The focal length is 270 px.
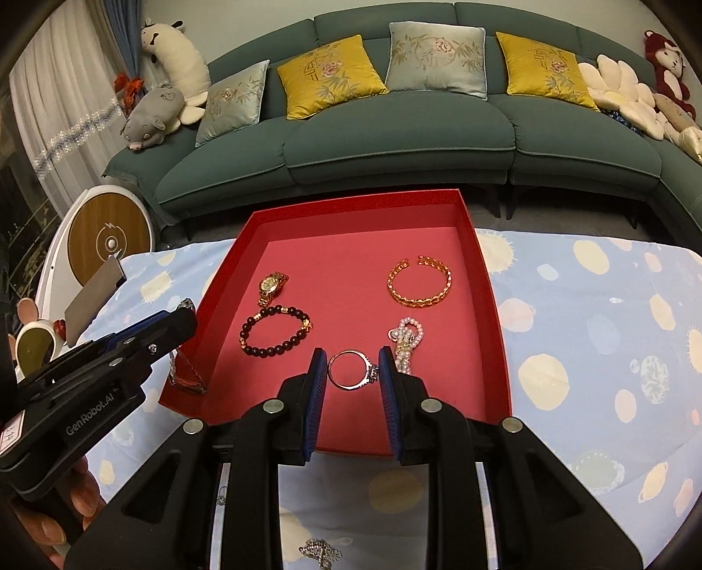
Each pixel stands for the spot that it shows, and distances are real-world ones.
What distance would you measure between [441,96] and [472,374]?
941 mm

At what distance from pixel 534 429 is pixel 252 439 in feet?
0.594

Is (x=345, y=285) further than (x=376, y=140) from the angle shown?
No

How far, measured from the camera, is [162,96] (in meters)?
0.849

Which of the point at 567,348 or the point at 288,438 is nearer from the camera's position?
the point at 288,438

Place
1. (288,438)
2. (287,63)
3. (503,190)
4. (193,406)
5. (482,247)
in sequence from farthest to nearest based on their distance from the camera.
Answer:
(287,63) > (503,190) > (482,247) > (193,406) > (288,438)

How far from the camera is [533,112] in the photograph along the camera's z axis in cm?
57.4

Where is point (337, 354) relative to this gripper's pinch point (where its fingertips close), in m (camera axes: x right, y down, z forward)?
(-0.012, 0.020, 0.082)

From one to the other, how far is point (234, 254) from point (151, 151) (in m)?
1.204

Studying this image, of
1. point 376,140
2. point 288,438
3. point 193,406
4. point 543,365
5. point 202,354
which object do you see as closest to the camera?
point 288,438

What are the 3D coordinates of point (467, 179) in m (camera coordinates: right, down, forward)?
(0.356, -0.323, 0.729)

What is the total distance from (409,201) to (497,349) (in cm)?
18.3

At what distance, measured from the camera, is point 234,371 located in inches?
8.69

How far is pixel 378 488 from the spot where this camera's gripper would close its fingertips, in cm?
9.8

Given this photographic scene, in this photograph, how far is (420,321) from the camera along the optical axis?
0.719 ft

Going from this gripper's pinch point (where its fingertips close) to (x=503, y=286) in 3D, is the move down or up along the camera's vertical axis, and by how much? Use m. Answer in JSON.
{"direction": "up", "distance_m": 0.034}

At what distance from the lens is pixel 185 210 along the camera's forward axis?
1014 millimetres

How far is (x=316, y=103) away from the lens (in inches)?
34.99

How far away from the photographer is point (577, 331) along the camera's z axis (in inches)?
6.68

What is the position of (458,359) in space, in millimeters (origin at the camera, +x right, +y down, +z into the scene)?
(81, 57, 188)

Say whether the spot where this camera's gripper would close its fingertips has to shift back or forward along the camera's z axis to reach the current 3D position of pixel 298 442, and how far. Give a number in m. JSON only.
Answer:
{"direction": "back", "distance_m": 0.064}

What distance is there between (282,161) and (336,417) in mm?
802

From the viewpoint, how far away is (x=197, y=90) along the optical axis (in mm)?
1125

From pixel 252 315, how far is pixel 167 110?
4.335 feet

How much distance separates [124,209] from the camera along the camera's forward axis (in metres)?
0.841

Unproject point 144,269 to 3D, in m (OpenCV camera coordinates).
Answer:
(-0.374, -0.027, 0.382)
